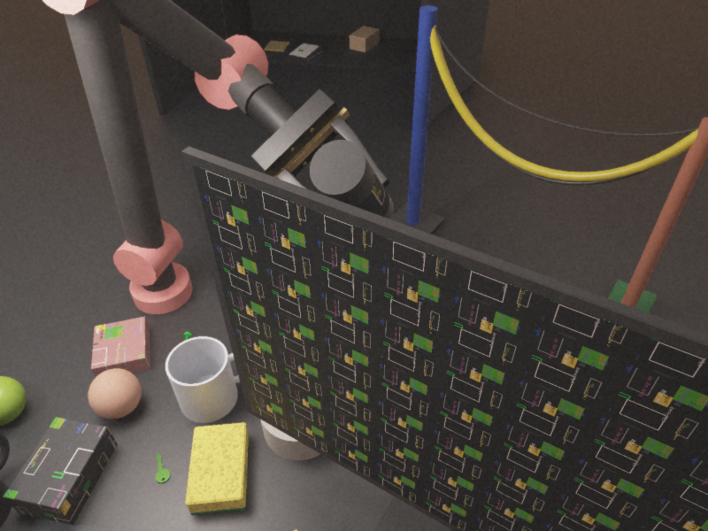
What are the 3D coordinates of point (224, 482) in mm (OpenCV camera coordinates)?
(-155, 260, 686)

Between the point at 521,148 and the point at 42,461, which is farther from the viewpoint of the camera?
the point at 521,148

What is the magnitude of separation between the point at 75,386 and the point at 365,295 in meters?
0.61

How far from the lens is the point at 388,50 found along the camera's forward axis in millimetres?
1656

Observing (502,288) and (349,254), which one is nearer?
(502,288)

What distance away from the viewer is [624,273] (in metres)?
0.98

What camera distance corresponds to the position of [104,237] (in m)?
1.07

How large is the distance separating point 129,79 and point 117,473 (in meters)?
0.49

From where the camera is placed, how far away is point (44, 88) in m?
1.53

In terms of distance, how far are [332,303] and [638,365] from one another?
0.21 meters

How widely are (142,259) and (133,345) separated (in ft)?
0.42

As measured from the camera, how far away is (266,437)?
2.432 ft

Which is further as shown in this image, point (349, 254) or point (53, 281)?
point (53, 281)

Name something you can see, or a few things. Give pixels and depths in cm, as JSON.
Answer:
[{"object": "box", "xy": [62, 471], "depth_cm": 68.5}, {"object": "bottle", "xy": [350, 178], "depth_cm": 58.0}]

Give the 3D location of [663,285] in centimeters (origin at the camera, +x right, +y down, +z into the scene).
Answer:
(51.9, 3.3, 96.1)

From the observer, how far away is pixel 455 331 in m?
0.38

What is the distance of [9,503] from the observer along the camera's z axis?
26.57 inches

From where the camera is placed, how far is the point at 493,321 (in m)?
0.35
